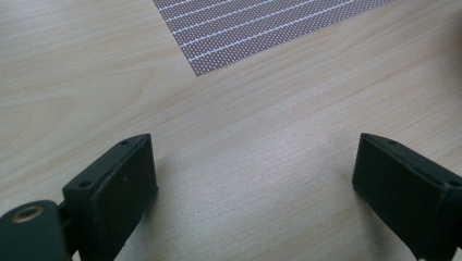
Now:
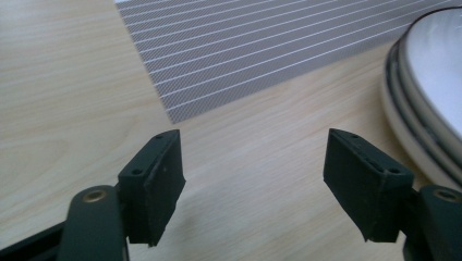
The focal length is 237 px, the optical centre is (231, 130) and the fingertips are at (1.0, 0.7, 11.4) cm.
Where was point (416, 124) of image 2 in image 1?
out of view
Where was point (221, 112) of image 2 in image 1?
[256, 61]
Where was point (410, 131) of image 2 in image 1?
out of view
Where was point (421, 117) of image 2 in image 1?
out of view
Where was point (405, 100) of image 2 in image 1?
out of view
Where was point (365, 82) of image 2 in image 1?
[439, 20]
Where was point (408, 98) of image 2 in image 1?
out of view
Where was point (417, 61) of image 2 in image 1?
out of view
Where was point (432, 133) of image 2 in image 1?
out of view
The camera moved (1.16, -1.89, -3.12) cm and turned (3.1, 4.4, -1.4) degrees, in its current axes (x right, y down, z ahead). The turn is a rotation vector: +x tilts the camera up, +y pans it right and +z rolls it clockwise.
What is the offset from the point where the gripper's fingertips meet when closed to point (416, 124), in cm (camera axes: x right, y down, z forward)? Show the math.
Match in image 1: out of view, so can't triangulate
Depth by eye ≈ 12.6 cm
Right of the camera ≈ 10.0 cm
Down from the camera ≈ -0.3 cm
From the fingertips = (right, down, depth) - fingertips = (10.0, -0.3, 12.6) - (1.0, 0.7, 11.4) = (9.0, -1.0, 1.2) cm
Between the fingers? no
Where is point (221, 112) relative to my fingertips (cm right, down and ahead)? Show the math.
Match in image 1: (256, 61)
Lens distortion: small
With the camera's turn undone = (256, 61) rotated by (-3.1, -4.4, 1.4) degrees = (239, 75)
Parallax in y = 75 - 112 = -37 px
Pixels from centre = 75 - 130 = -55 px
Depth = (focal length · move down - pixels from centre · move ahead) / parallax = (237 · (-1.89) - (-55) · (-3.12)) / (-37) = (-447.93 - 171.6) / (-37) = -619.53 / (-37) = 16.7 cm
Right of the camera = (x - centre x) · depth / focal length = (221 - 231) · 16.7 / 237 = -0.7 cm
Down from the camera = (y - centre y) · depth / focal length = (112 - 130) · 16.7 / 237 = -1.3 cm
From the fingertips = (right, down, depth) - fingertips = (-0.7, -1.3, 16.7) - (1.0, 0.7, 11.4) = (-1.7, -2.0, 5.3) cm
Between the fingers? no
